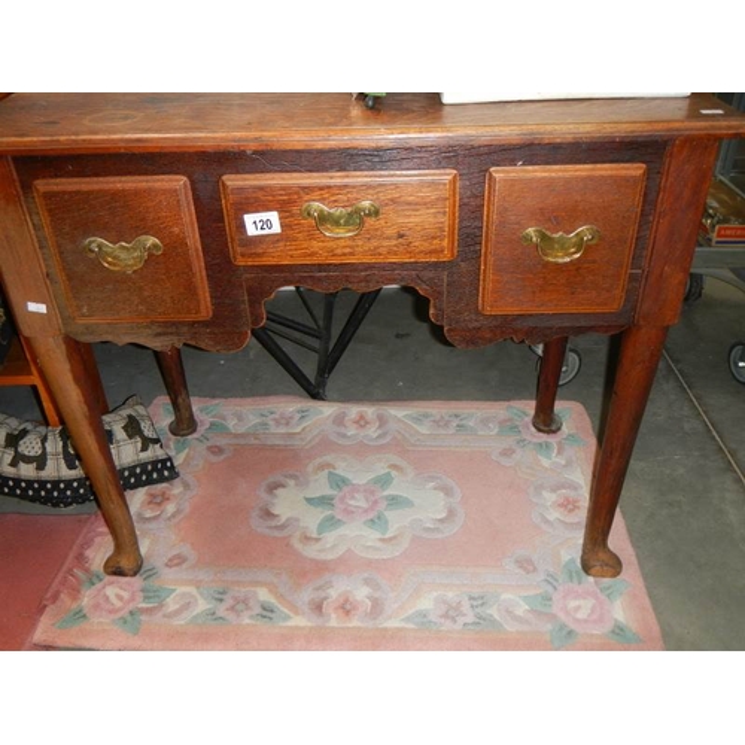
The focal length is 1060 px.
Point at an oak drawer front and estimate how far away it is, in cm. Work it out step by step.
Pixel: (341, 218)
Opposite edges: (225, 218), (455, 215)
Span in pixels = √((455 − 225)² + (218 − 215)²) = 230 px
Real span ≈ 30.5 cm
Distance = focal length × real span ÷ span in pixels = 1060 × 30.5 ÷ 230 = 140.6 cm
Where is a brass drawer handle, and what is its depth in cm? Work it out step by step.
Pixel: (560, 243)
Opposite edges: (525, 243), (599, 239)
Span in pixels = √((599 − 525)² + (243 − 239)²) = 74 px
Real span ≈ 10.0 cm
Distance = focal length × real span ÷ span in pixels = 1060 × 10.0 ÷ 74 = 143.2 cm
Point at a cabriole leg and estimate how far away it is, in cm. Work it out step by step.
Pixel: (619, 443)
Opposite edges: (592, 574), (645, 327)
Span in pixels = √((645 − 592)² + (574 − 327)²) = 253 px
Real span ≈ 38.1 cm
Distance = focal length × real span ÷ span in pixels = 1060 × 38.1 ÷ 253 = 159.6 cm
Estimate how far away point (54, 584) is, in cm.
176.4
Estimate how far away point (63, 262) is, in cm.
145.6
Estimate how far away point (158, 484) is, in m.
1.969
